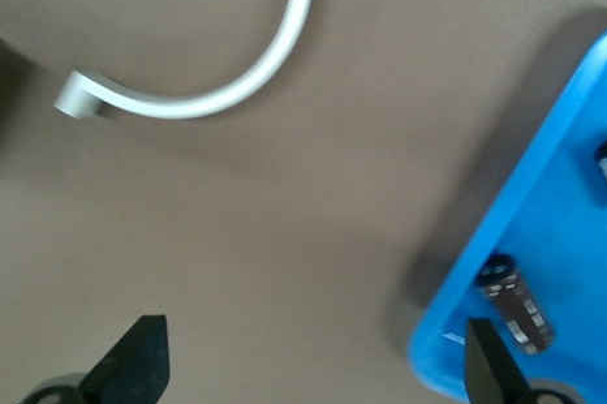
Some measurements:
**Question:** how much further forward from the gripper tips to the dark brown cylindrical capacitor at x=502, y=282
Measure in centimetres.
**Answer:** 14.4cm.

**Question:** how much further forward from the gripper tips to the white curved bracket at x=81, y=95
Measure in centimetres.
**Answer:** 12.1cm.

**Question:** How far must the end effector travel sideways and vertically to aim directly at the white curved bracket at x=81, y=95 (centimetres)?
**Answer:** Left by 13.7cm, then up by 8.4cm.

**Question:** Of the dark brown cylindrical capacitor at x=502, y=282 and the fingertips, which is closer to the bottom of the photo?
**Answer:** The fingertips.

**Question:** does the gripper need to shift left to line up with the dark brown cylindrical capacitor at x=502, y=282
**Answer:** No.

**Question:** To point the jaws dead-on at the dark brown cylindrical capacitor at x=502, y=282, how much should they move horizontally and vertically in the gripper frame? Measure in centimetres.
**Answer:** Right by 10.5cm, then down by 2.9cm.

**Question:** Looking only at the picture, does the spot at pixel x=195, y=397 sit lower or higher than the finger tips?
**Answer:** Lower.

